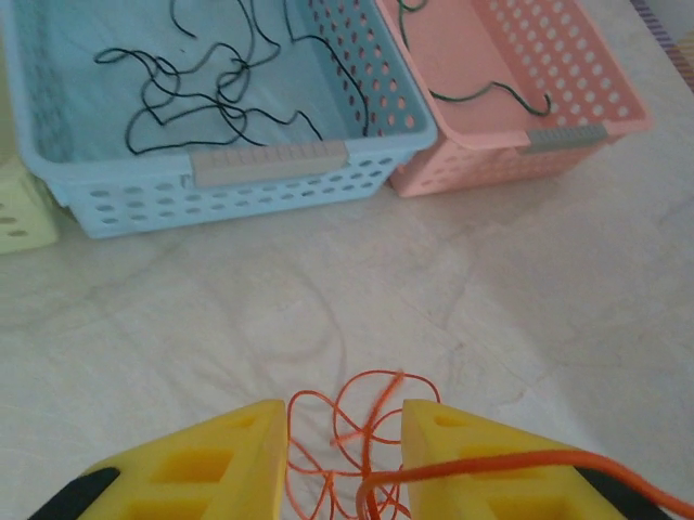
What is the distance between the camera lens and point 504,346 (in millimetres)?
306

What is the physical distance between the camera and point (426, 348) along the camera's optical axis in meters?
0.286

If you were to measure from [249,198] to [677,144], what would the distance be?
505 mm

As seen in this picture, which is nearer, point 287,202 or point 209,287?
point 209,287

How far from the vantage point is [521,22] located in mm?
414

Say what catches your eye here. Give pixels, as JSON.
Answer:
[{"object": "dark green cable", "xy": [196, 92]}, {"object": "short black cable", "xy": [513, 91]}]

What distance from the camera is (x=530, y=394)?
0.296 metres

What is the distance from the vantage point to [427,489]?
0.070 meters

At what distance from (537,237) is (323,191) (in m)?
0.195

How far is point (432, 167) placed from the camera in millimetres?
286

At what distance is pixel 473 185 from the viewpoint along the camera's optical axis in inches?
13.69

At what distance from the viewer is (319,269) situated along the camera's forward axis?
0.285 meters

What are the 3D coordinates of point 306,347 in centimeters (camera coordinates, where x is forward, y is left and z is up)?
(26.2, 2.1, -5.3)

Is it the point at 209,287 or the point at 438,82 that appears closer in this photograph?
the point at 209,287

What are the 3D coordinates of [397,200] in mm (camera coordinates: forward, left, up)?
(328, -43, 46)

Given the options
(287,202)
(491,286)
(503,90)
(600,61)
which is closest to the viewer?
(287,202)

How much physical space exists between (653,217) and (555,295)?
17.4cm

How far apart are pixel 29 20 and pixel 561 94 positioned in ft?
1.335
